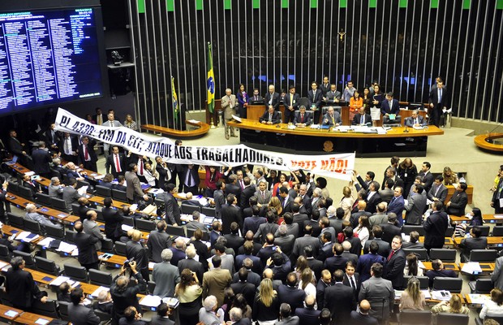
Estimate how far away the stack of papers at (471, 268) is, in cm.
960.2
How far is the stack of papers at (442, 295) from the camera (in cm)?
874.2
